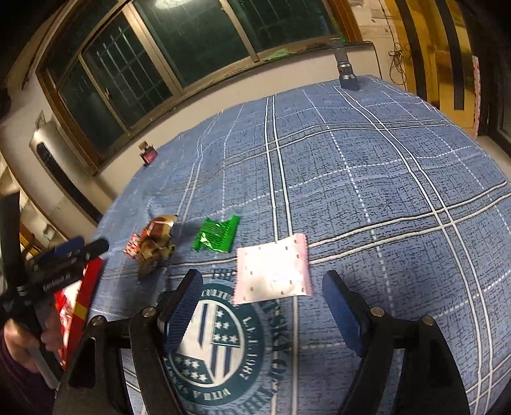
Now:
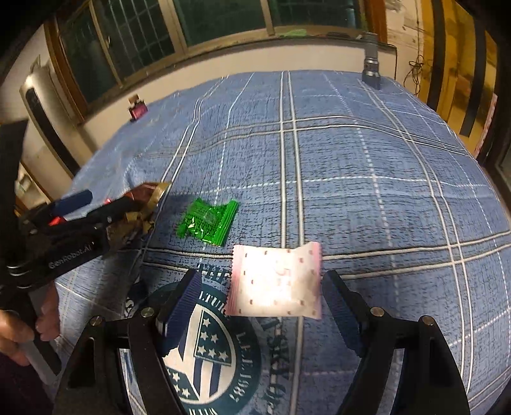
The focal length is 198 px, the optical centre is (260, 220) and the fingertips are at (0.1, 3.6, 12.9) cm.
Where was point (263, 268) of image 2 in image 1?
[259, 261]
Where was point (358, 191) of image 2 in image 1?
[334, 184]
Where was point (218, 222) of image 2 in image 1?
[224, 233]
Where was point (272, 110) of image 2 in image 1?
[259, 135]
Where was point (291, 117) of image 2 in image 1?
[274, 138]
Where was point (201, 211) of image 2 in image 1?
[210, 227]
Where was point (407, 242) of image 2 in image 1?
[387, 216]
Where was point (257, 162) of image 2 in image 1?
[251, 181]
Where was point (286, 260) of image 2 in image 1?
[275, 250]
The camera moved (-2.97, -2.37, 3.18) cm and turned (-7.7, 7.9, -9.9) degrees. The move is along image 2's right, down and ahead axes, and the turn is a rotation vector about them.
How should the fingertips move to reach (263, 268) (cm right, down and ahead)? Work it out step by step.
Match in image 1: (259, 261)
Lens distortion: small
Corrected for the turn = (259, 261) rotated by (7.7, -7.9, 9.9) degrees = (227, 231)
Disparity in y = 231 − 268 = -37 px
Pixels from centre = 231 − 220 = 11 px
Depth = (focal length × move down − pixels from centre × move ahead) ÷ disparity = (198 × (-2.37) − 11 × 3.18) ÷ (-37) = (-469.26 − 34.98) ÷ (-37) = -504.24 ÷ (-37) = 13.6 cm
Right of the camera = (x − centre x) × depth ÷ focal length = (263 − 260) × 13.6 ÷ 198 = 0.2 cm
Down from the camera = (y − centre y) × depth ÷ focal length = (268 − 220) × 13.6 ÷ 198 = 3.3 cm
From the fingertips = (right, down, depth) − fingertips = (0.2, 3.3, 13.6) − (0.1, 3.6, 12.9) = (0.1, -0.3, 0.7) cm
Would the fingertips close on that exact spot? maybe
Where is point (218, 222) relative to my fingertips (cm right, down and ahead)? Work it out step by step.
Match in image 1: (224, 233)
Lens distortion: small
Corrected for the turn = (224, 233) rotated by (7.7, -7.9, 9.9) degrees = (195, 197)
Disparity in y = 197 − 222 = -25 px
Pixels from centre = 197 − 220 = -23 px
Depth = (focal length × move down − pixels from centre × move ahead) ÷ disparity = (198 × (-2.37) − (-23) × 3.18) ÷ (-25) = (-469.26 − (-73.14)) ÷ (-25) = -396.12 ÷ (-25) = 15.8 cm
Right of the camera = (x − centre x) × depth ÷ focal length = (218 − 260) × 15.8 ÷ 198 = -3.4 cm
Down from the camera = (y − centre y) × depth ÷ focal length = (222 − 220) × 15.8 ÷ 198 = 0.2 cm
From the fingertips = (right, down, depth) − fingertips = (-3.4, 0.2, 15.8) − (0.1, 3.6, 12.9) = (-3.5, -3.4, 2.9) cm
Would the fingertips close on that exact spot? no
